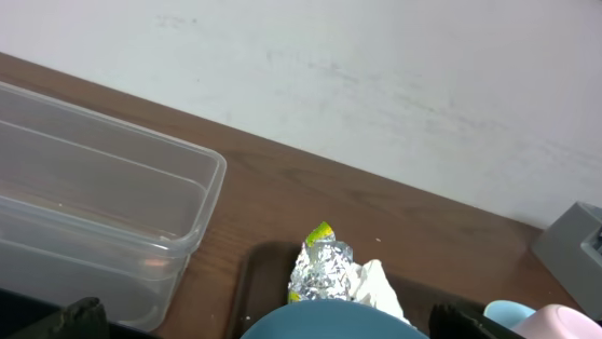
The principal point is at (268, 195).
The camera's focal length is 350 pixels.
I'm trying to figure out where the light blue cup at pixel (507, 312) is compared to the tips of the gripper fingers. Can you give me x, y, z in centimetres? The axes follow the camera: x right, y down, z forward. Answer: 23.3, 8.0, 24.3
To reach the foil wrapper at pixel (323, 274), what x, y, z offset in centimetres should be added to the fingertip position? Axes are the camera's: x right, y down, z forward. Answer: 5.0, 3.8, 22.4
